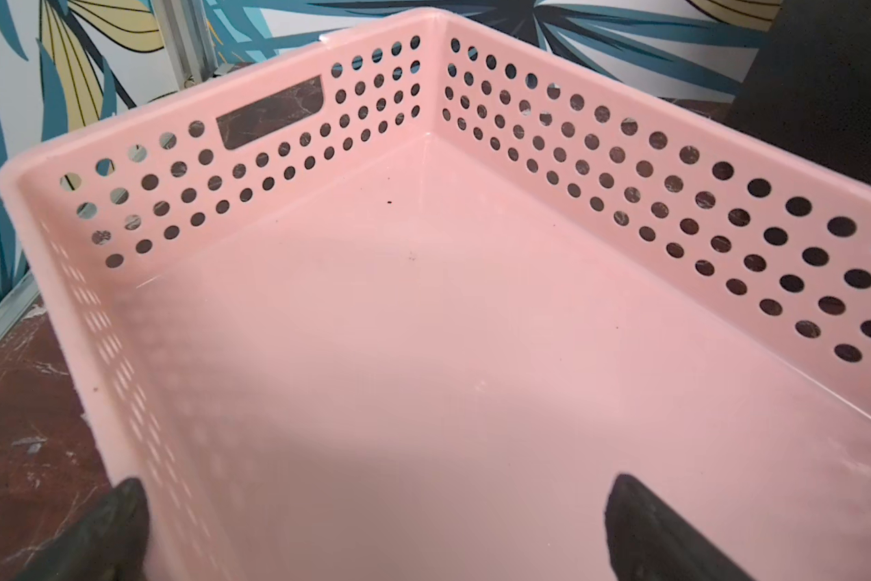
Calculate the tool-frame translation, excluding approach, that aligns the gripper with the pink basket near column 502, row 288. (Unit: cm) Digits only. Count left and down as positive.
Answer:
-6.7, 4.6
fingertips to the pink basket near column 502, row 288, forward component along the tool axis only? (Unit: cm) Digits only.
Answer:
14.4
